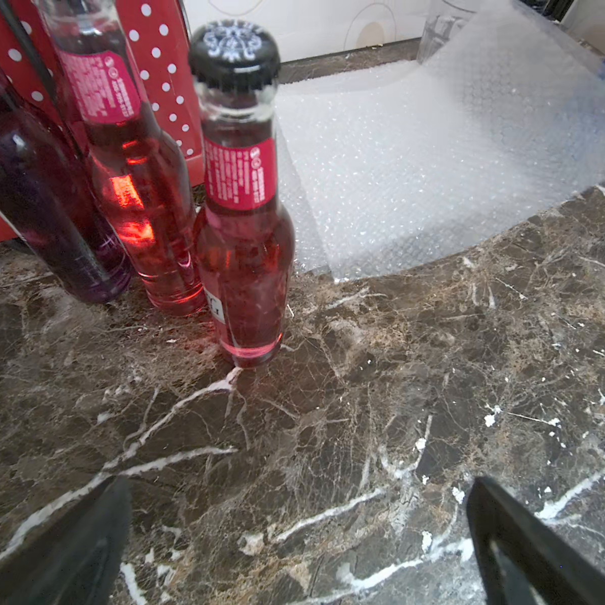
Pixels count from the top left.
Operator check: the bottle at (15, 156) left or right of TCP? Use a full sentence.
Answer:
To center on the bottle at (15, 156), the arm must translate left.
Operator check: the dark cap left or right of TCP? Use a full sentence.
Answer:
To center on the dark cap, the arm must translate left.
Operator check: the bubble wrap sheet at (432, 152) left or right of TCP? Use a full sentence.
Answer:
To center on the bubble wrap sheet at (432, 152), the arm must translate right.
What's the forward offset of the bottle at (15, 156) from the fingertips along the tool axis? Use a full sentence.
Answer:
For the fingertips to be even with the bottle at (15, 156), the arm must advance 12.8 cm.
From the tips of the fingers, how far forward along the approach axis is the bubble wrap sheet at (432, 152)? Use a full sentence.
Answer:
Measured along the approach axis, the fingertips are short of the bubble wrap sheet at (432, 152) by 38.6 cm.
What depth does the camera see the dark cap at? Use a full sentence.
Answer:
The photo places the dark cap at a depth of 9.7 cm.
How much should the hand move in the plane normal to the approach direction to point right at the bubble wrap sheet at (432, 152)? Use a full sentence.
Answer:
The in-plane displacement from the gripper axis to the bubble wrap sheet at (432, 152) amounts to 16.5 cm to the right and 5.4 cm up.
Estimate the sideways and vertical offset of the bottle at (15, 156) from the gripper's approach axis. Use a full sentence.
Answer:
Aligning the claw with the bottle at (15, 156) in the gripper's frame takes 14.8 cm to the left and 7.2 cm up.
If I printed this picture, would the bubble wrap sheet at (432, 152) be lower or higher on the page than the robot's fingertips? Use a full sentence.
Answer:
In the picture, the bubble wrap sheet at (432, 152) appears higher than the robot's fingertips.
